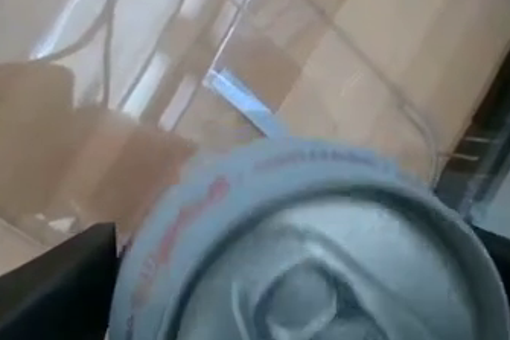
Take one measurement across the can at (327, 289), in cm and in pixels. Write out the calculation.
Physical span ≈ 6.3 cm
Edges: (116, 289), (501, 289)
Span in the image = 501 - 116 = 385 px
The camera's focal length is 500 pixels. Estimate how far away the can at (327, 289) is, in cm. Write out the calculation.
Distance = focal length × physical span / span in the image = 500 × 6.3 / 385 = 8.2 cm
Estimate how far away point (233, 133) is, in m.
0.21
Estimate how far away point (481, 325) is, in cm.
8.0
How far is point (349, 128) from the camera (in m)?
0.23
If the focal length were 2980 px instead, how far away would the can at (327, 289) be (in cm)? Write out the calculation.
Distance = focal length × physical span / span in the image = 2980 × 6.3 / 385 = 48.8 cm
